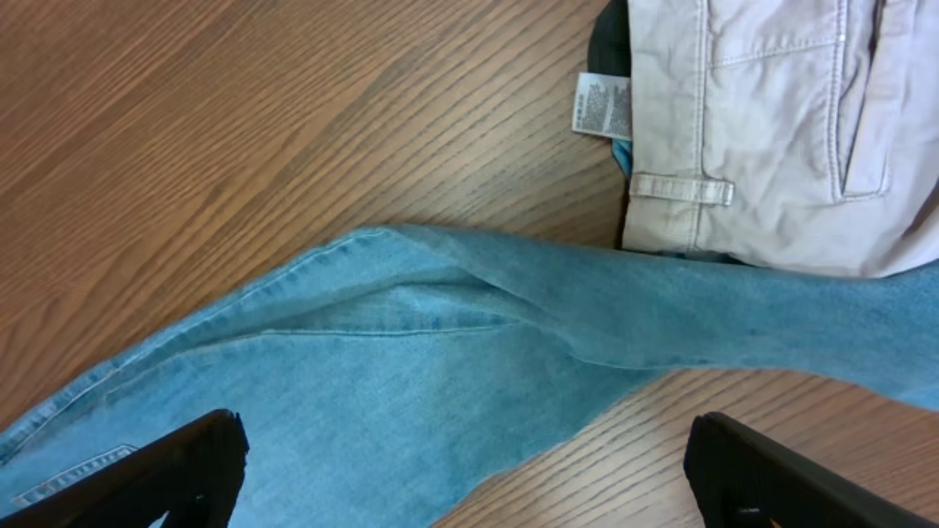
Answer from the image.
Operator: Test item: indicate whether the denim seen at (421, 354) is located left or right of the gripper.
Robot: Left.
Operator: The denim seen at (421, 354) — how far ahead of the fingertips along the approach axis? Give it in m.
Robot: 0.223 meters.
